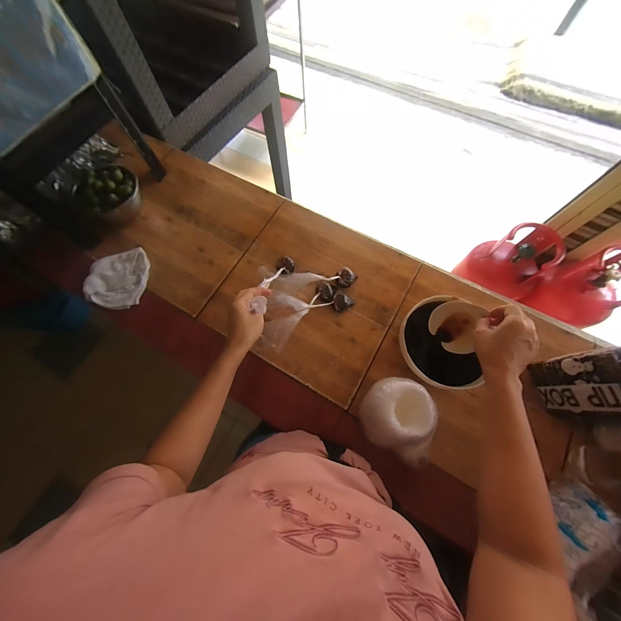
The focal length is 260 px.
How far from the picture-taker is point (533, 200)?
1.807 m

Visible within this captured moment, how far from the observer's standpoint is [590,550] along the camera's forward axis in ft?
1.327

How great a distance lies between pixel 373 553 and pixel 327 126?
92.06 inches

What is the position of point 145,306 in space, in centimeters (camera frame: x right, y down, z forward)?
(-39.3, -1.1, 62.4)

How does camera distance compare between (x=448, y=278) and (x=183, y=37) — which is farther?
(x=183, y=37)

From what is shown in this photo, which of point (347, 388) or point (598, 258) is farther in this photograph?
point (598, 258)

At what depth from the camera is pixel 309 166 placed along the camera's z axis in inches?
84.62

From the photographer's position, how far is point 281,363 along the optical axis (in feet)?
1.881

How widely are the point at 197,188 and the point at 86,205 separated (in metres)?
0.258

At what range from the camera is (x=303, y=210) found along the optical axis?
697 mm

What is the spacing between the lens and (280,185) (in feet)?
4.941

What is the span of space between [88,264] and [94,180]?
0.201 metres

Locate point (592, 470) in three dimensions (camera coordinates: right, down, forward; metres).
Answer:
(0.532, 0.302, 0.496)

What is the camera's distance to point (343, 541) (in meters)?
0.209

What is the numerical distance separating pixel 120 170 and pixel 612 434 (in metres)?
1.187

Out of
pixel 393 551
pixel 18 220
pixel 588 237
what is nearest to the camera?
pixel 393 551

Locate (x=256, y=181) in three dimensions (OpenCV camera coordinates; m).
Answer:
(-0.355, -0.844, 1.716)

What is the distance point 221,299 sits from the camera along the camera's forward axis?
0.632 m

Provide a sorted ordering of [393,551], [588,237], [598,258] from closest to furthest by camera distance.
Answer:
[393,551] < [598,258] < [588,237]

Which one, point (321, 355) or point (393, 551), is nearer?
point (393, 551)

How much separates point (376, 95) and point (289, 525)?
2.464m

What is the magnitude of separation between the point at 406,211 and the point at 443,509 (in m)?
2.178

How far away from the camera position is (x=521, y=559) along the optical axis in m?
0.285
